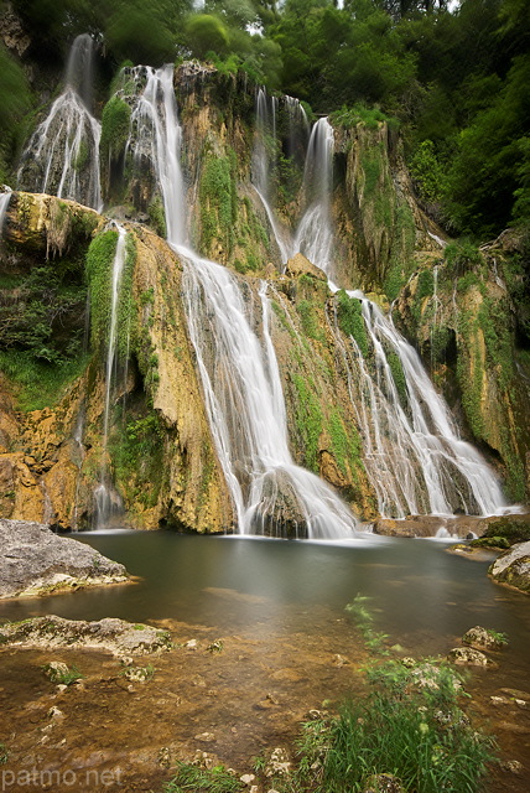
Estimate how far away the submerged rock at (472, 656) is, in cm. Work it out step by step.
Endpoints: (448, 657), (491, 661)
Real size ≈ 32.6 cm
Apparent size = √((491 - 448)² + (661 - 657)²) = 43 px
Focal length ≈ 430 px
Distance = focal length × real size / apparent size = 430 × 32.6 / 43 = 326.0 cm
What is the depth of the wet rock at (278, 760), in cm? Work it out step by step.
Endpoints: (277, 747), (277, 776)
Real size ≈ 13.3 cm
Apparent size = 776 - 747 = 29 px
Distance = focal length × real size / apparent size = 430 × 13.3 / 29 = 197.2 cm
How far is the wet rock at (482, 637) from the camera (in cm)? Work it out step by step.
Endpoints: (464, 633), (506, 644)
Real size ≈ 36.2 cm
Apparent size = √((506 - 464)² + (644 - 633)²) = 43 px
Distance = focal length × real size / apparent size = 430 × 36.2 / 43 = 362.0 cm
